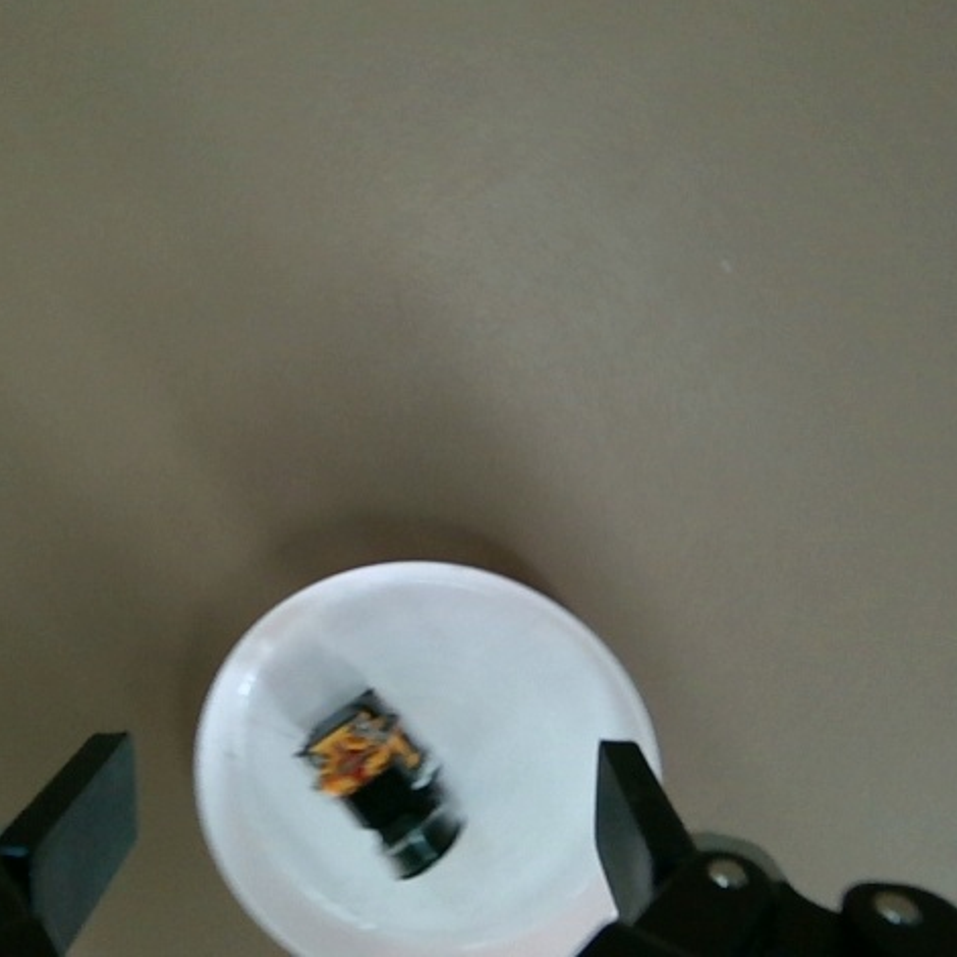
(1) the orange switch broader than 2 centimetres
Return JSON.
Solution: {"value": true}
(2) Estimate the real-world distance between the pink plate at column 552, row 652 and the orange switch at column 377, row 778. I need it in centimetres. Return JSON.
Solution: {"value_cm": 8.3}
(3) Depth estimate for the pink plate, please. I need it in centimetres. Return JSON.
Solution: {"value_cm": 31.1}
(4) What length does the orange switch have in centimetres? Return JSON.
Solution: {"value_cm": 6.6}
